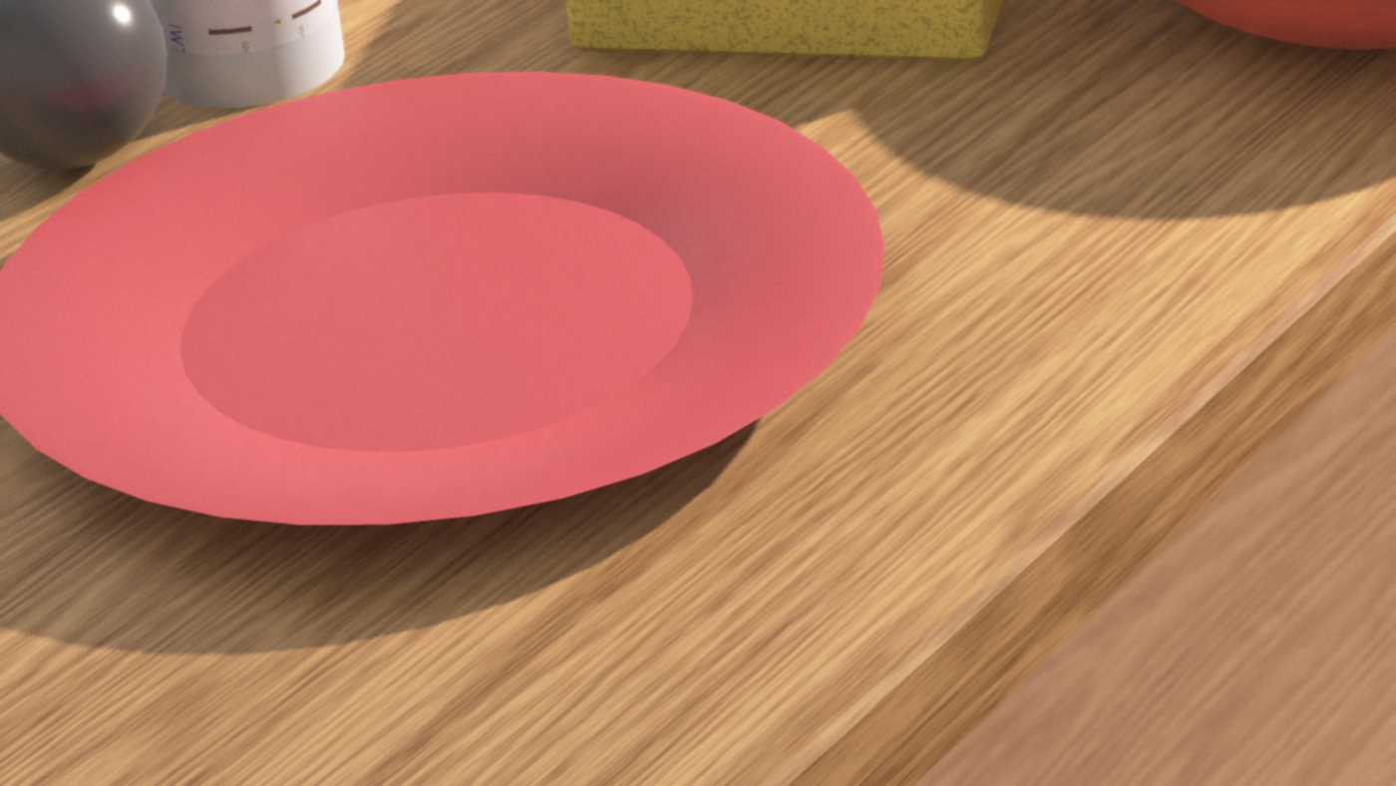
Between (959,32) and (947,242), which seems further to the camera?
(959,32)

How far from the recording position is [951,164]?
86.4 centimetres

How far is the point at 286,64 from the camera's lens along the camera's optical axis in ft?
3.013

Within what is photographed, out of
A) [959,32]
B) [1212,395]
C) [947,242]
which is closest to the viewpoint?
[1212,395]

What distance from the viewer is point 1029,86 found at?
0.896 metres

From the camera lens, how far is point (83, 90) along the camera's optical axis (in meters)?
0.867

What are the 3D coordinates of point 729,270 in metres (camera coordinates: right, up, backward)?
(0.007, 0.027, -0.812)

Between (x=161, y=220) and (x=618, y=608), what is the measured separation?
0.628 feet

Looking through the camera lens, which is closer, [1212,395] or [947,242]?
[1212,395]

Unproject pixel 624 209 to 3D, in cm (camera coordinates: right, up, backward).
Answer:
(-1.7, 4.3, -84.7)

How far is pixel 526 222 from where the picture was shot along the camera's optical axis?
84.7 centimetres

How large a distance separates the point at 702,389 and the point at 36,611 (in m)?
0.145

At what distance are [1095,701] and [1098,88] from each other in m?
0.849

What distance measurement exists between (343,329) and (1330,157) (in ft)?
0.774

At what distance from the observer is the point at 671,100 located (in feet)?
2.865

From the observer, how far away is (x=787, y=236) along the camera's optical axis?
816 mm

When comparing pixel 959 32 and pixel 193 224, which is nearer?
pixel 193 224

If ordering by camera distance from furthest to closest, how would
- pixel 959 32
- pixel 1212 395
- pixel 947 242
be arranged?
1. pixel 959 32
2. pixel 947 242
3. pixel 1212 395

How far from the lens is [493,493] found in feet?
2.393

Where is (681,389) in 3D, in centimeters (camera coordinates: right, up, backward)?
(-0.3, 0.1, -76.4)

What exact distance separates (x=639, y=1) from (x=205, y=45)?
0.110 meters

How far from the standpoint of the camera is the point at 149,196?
2.804 ft

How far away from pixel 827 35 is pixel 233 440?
0.221m
